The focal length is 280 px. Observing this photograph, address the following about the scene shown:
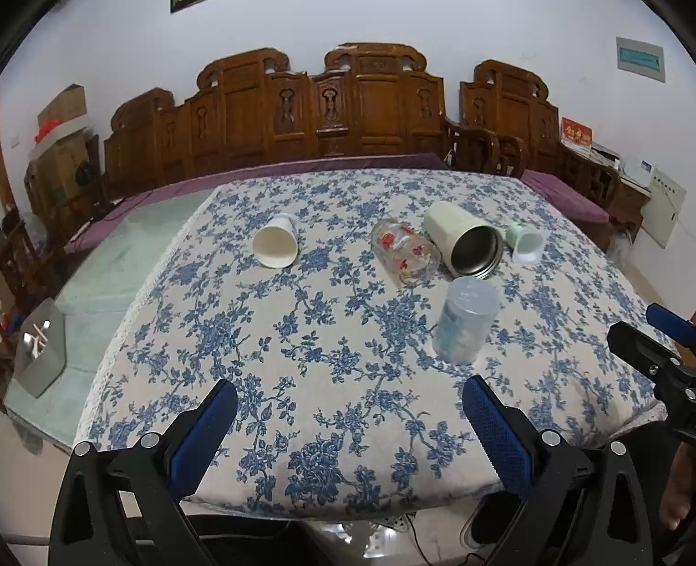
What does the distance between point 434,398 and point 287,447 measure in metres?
0.149

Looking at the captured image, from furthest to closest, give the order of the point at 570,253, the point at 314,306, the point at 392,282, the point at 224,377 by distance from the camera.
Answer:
1. the point at 570,253
2. the point at 392,282
3. the point at 314,306
4. the point at 224,377

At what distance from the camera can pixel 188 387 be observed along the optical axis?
0.265m

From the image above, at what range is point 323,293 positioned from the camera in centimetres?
37.8

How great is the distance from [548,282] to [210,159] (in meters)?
1.582

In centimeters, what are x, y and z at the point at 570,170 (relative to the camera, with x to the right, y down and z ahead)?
(130.7, -69.4, 116.7)

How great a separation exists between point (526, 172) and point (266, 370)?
153.2cm

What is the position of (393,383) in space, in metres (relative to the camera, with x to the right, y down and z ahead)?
(0.047, 0.102, 0.268)

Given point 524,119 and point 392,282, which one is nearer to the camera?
point 392,282

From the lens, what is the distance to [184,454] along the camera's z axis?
0.200 ft

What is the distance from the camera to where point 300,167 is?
1.207 metres

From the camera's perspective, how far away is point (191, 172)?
1327mm

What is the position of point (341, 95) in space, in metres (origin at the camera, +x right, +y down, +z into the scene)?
(-0.037, -0.959, 1.199)

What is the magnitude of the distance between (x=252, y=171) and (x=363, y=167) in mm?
542

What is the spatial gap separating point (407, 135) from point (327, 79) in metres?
0.514

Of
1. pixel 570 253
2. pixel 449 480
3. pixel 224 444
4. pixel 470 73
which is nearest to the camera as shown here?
pixel 449 480

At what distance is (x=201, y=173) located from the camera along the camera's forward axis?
4.384 feet

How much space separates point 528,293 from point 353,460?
34.0cm

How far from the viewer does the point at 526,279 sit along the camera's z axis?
1.274 ft

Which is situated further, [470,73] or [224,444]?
[470,73]

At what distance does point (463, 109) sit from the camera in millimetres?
1228

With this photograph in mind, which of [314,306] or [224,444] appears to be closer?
[224,444]

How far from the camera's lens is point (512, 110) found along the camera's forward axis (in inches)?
46.48
